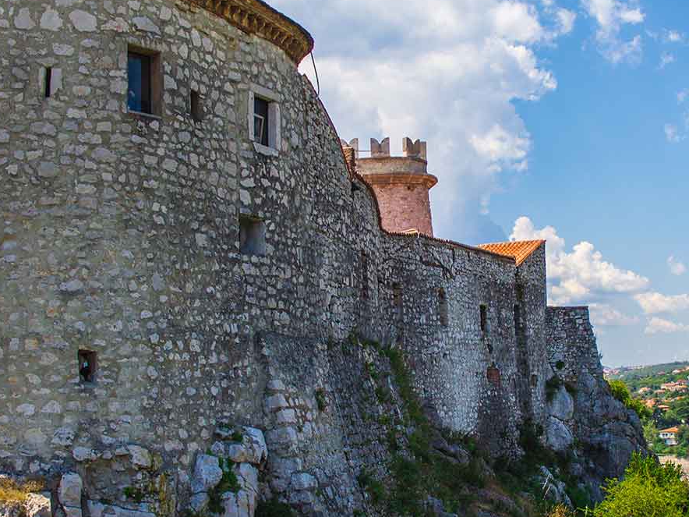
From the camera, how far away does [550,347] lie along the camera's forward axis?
38.9 m

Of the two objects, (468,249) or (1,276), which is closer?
(1,276)

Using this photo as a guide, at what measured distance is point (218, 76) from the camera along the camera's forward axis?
51.9 ft

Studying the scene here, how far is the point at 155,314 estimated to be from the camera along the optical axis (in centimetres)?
1440

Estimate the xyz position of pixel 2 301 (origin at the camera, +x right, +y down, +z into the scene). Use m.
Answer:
(-4.67, 0.61, 13.60)

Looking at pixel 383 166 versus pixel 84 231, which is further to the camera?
pixel 383 166

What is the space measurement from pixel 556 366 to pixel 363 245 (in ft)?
60.4

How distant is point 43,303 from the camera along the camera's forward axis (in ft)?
44.8

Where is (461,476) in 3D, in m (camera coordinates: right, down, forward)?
(3.29, 6.11, 26.20)

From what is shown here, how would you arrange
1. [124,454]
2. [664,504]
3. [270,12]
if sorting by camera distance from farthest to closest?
[664,504] → [270,12] → [124,454]

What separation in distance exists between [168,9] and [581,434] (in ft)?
93.3

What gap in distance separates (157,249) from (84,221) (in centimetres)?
114

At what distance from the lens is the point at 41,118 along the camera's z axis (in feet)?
46.1

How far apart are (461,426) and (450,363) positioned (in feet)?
6.81

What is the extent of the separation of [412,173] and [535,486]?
13196mm

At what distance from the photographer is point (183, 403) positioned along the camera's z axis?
569 inches

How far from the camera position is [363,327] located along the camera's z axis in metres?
22.5

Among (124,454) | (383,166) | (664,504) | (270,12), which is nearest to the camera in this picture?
(124,454)

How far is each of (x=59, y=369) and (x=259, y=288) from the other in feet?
12.7

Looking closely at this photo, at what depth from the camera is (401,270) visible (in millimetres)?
27510

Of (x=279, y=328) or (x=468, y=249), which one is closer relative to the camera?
(x=279, y=328)

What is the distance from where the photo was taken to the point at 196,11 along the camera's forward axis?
1555 cm

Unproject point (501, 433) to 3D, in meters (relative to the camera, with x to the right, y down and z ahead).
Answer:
(5.48, 6.09, 32.46)
